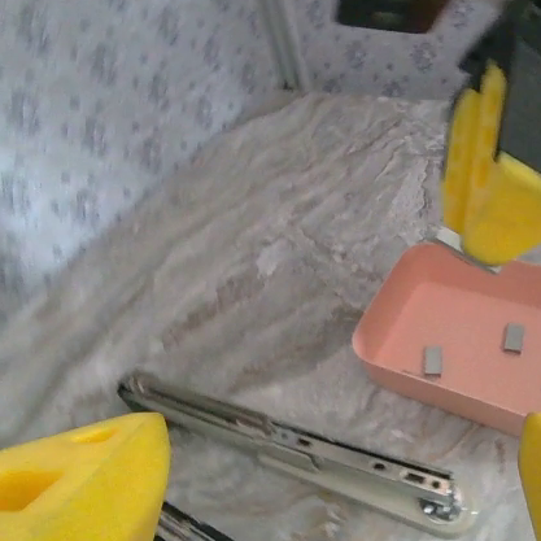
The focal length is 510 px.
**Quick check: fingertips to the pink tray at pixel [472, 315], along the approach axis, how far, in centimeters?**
29.6 centimeters

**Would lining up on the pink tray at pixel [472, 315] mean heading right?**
Yes

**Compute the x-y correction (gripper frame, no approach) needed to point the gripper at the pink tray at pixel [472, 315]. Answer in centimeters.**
Right 11.1 centimeters and down 16.3 centimeters

